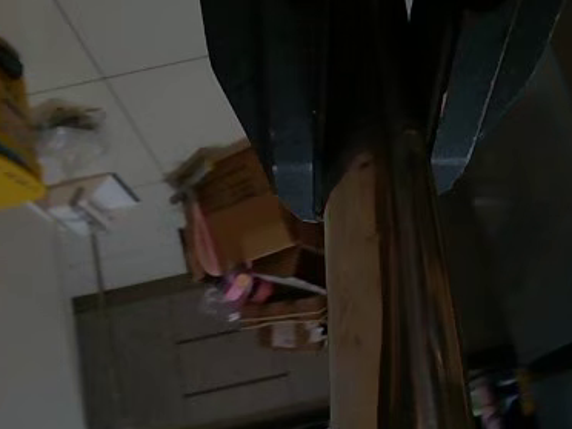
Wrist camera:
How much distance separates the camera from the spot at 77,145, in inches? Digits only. 50.6
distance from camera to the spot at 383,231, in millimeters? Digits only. 72
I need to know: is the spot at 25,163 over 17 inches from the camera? yes
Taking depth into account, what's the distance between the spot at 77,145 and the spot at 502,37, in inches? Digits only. 51.3
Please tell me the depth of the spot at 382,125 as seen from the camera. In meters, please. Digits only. 0.076
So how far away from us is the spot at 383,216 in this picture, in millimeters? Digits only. 72
